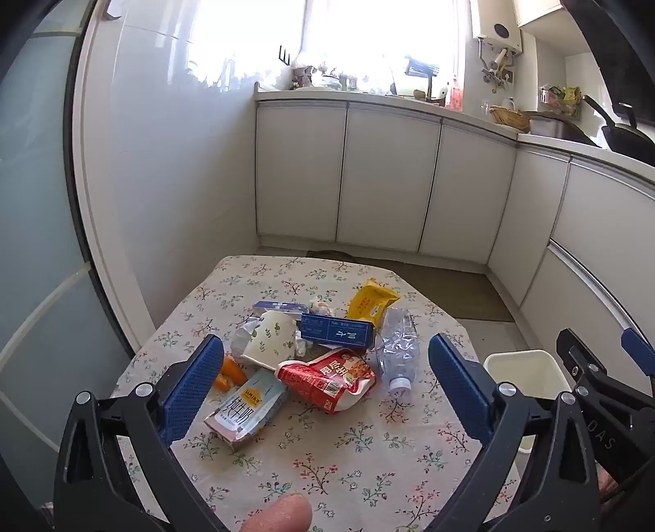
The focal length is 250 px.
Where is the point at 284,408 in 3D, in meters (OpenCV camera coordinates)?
(-0.060, 0.197, 0.311)

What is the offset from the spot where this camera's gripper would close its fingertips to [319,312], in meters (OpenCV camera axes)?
(-0.015, 0.048, 0.333)

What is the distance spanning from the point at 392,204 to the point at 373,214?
10.0 cm

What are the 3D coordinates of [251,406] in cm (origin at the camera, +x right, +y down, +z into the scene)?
(-10.0, 18.1, 28.5)

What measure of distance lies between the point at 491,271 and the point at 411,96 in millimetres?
1053

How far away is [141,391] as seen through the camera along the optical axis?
6.0 centimetres

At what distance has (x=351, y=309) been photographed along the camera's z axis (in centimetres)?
48.3

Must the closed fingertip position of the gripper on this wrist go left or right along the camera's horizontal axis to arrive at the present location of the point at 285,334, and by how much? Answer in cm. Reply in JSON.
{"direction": "left", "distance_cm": 5.9}

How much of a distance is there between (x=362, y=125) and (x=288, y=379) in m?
0.985

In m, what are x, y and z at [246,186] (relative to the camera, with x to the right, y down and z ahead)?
(-0.355, -0.358, 1.032)

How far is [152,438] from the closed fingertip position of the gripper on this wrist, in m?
0.099

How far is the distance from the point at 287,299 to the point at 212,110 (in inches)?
25.79

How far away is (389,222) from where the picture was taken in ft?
3.682

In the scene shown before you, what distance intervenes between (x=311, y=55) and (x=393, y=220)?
1266 millimetres

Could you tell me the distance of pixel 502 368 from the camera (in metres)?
0.400

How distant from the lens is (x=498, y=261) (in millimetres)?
1030

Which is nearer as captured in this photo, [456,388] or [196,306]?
[456,388]

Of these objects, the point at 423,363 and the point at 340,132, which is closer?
the point at 423,363

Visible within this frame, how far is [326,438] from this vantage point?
275 mm

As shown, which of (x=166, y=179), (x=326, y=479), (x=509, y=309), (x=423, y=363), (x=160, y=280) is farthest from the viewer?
(x=509, y=309)

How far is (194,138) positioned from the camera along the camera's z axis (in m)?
0.596

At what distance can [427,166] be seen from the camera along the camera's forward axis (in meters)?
0.968

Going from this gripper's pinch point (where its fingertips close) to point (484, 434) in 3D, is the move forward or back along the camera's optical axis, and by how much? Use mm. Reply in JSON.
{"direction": "back", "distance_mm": 75}

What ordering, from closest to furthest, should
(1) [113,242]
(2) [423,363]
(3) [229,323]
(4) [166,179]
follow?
(1) [113,242], (2) [423,363], (3) [229,323], (4) [166,179]

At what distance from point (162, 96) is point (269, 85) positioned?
770 mm

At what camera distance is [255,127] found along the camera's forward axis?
0.974m

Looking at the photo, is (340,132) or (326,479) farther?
(340,132)
